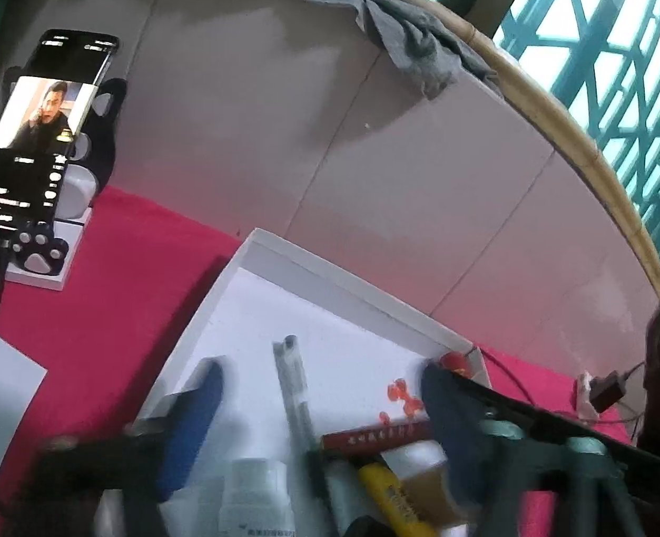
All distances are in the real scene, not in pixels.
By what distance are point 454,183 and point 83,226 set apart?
0.326 meters

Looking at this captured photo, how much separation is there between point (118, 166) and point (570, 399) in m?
0.725

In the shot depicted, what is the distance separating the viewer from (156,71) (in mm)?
210

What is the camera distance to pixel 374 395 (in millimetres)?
242

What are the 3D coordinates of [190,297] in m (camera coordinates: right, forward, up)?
(-0.104, 0.228, -0.021)

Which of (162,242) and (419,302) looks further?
(419,302)

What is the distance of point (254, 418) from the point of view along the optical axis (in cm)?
17.9

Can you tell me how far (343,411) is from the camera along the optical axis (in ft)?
0.708

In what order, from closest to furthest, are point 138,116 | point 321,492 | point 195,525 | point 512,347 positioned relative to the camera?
point 195,525, point 321,492, point 138,116, point 512,347

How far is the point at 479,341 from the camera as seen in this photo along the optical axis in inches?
15.83

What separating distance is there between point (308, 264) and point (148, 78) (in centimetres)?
21.9

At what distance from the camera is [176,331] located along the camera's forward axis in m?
0.201

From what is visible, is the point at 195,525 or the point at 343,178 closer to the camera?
the point at 195,525

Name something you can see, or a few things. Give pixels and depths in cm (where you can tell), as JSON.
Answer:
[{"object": "white tray", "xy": [324, 267], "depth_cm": 27.2}, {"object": "white bottle", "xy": [256, 515], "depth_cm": 10.6}, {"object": "stand", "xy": [77, 190], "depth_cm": 18.8}, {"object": "clear pen", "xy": [295, 399]}]

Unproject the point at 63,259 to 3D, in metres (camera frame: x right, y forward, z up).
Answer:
(-0.171, 0.158, 0.009)

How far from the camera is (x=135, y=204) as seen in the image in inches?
10.46

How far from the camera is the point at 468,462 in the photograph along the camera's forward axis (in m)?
0.072

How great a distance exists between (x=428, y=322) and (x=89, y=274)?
0.960 feet
